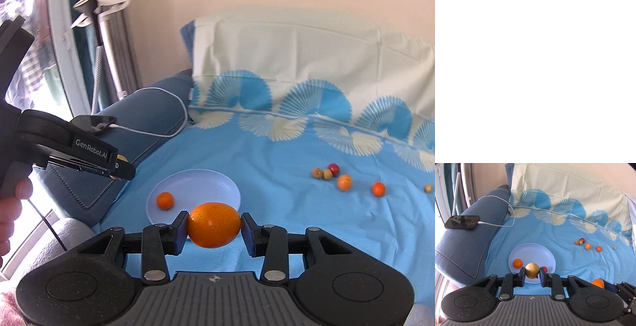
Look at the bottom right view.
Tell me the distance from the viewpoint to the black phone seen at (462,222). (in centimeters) I'd say 26.9 cm.
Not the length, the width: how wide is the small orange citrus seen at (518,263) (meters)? 0.039 m
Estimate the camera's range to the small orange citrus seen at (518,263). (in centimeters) Its depth is about 35.0 cm.
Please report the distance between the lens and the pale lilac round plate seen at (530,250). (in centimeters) Maybe 42.5 cm.
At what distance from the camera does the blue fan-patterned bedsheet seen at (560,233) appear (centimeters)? I'd estimate 55.0 cm.
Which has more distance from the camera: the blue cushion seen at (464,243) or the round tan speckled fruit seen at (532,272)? My answer is the blue cushion.
